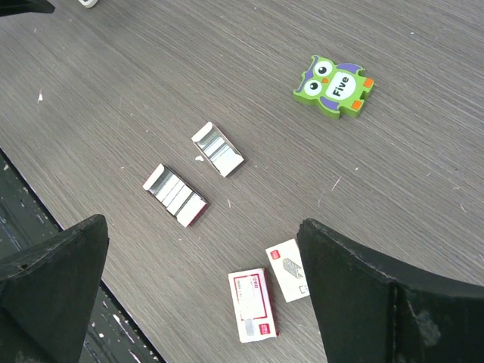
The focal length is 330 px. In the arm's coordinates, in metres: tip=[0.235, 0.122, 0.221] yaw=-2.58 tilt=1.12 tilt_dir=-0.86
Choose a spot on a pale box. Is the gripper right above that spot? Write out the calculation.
Pale box: at (284, 257)
Where the gripper would land: (263, 245)
Error right in the picture ≈ 0.022 m
Error up in the picture ≈ -0.012 m
Picture right, in the arm's axes = (cos(yaw), sin(yaw)) = (cos(-2.58), sin(-2.58)) = (-0.846, -0.533)
Picture up, in the arm's axes = (-sin(yaw), cos(yaw)) = (0.533, -0.846)
Move = error right · picture right + error up · picture up = 0.022 · (-0.846, -0.533) + (-0.012) · (0.533, -0.846) = (-0.025, -0.002) m
Goal = tip + move = (0.235, 0.122) + (-0.025, -0.002) = (0.210, 0.120) m
Length of the move = √((-0.025)² + (-0.002)²) = 0.025 m
Lined up (within 0.02 m)? 0.025 ≥ 0.02, so no
